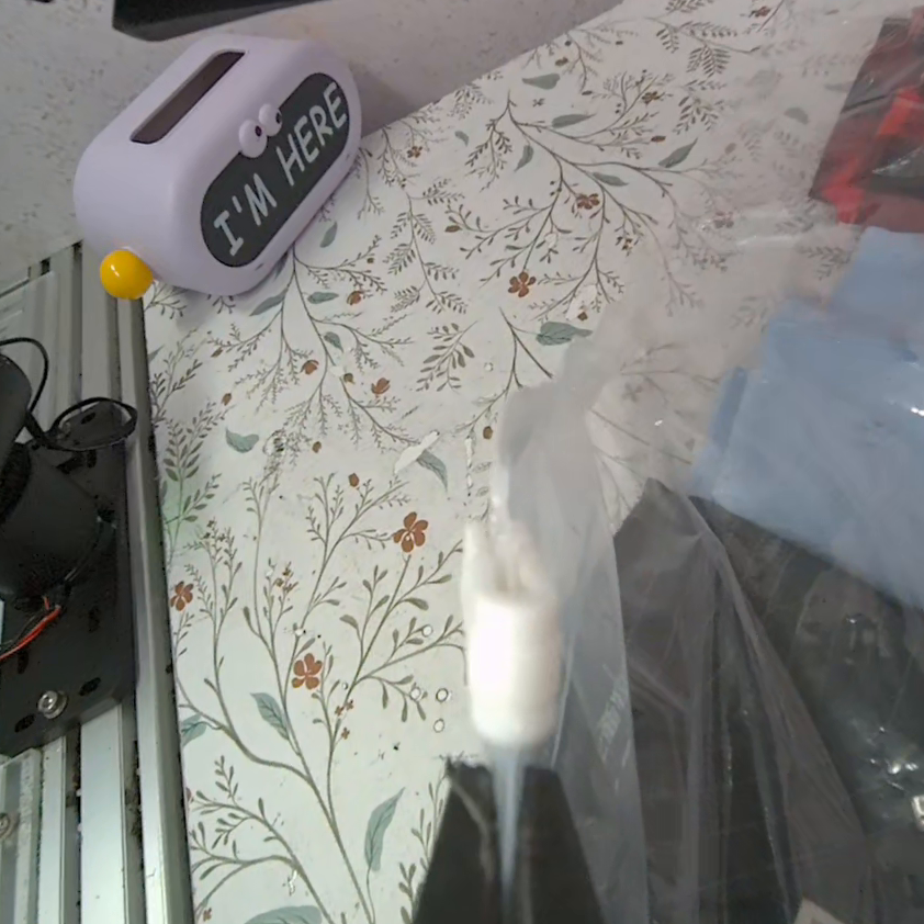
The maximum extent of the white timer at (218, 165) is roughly 0.218 m.
